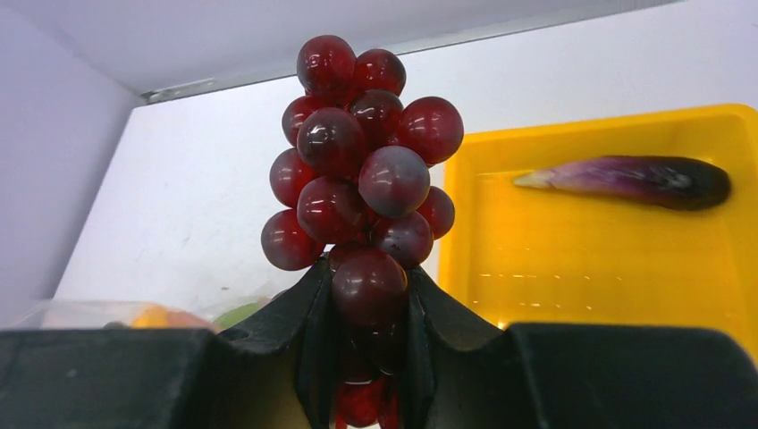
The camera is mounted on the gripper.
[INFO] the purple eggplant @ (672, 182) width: 3.8 centimeters
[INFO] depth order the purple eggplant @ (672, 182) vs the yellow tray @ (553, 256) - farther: the yellow tray
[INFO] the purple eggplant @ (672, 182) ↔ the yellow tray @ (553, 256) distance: 11.5 centimeters
